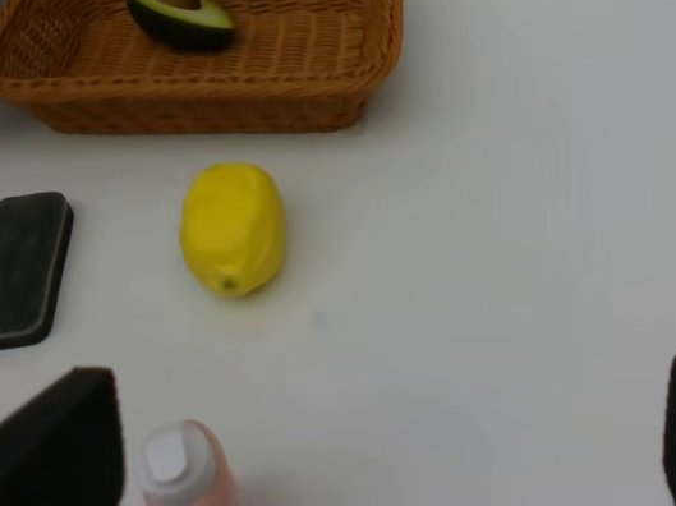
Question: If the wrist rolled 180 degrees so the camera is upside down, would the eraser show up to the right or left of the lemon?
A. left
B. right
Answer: B

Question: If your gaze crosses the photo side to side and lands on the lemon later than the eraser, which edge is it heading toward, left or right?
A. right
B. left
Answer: A

